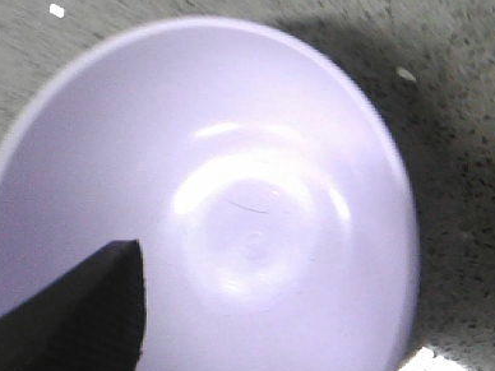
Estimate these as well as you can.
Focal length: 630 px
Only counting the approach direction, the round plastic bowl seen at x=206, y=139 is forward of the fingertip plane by 9 centimetres.
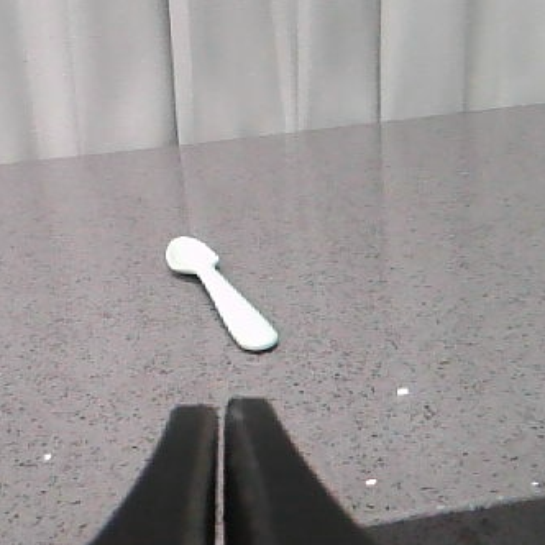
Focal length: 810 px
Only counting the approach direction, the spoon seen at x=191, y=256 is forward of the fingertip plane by 39 centimetres.
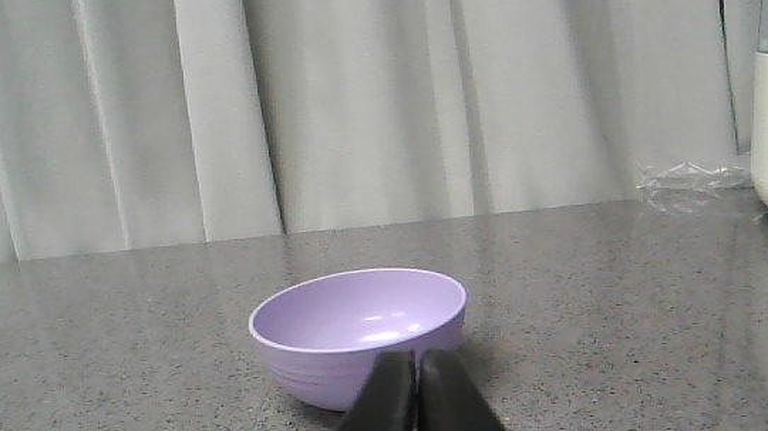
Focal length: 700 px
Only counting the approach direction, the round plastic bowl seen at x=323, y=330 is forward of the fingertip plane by 32 centimetres.
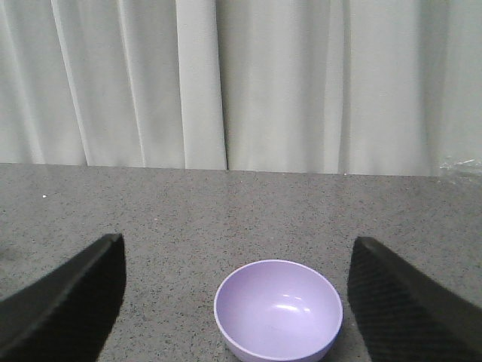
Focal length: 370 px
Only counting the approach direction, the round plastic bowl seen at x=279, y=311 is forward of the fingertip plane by 25 centimetres.
